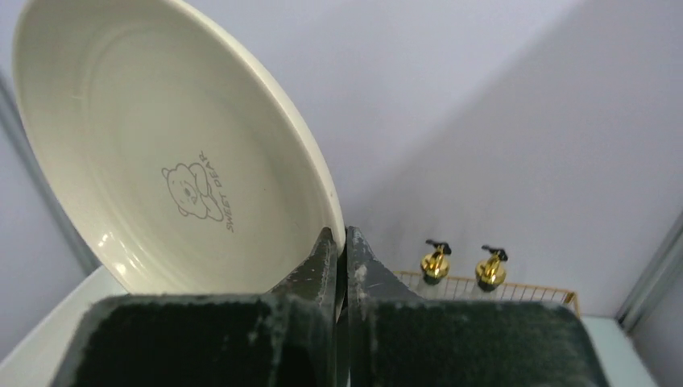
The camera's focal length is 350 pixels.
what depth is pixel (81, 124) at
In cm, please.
19.0 cm.
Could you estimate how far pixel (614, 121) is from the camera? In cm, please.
51.8 cm.
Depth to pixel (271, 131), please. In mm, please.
141 mm.
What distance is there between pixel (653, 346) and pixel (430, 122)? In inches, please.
23.6 in.
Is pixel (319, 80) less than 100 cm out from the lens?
Yes.
